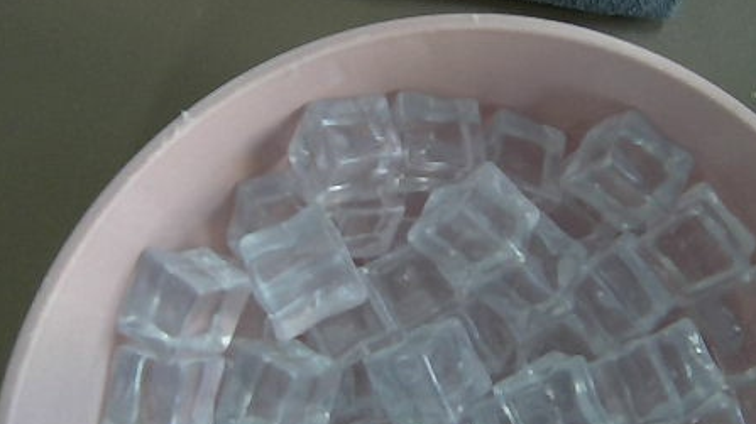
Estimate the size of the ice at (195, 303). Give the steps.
Physical size: about 2.8 cm
Edge pixels: (132, 282), (238, 318)
Apparent size = sqrt((238 - 132)^2 + (318 - 282)^2) = 112 px
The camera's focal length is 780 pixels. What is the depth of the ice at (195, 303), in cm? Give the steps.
Distance from the camera = focal length * physical size / apparent size = 780 * 2.8 / 112 = 19.5 cm
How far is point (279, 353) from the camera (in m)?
0.208
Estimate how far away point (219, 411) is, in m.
0.207
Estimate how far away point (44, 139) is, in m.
0.261
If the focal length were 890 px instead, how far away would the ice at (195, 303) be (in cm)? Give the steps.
Distance from the camera = focal length * physical size / apparent size = 890 * 2.8 / 112 = 22.2 cm
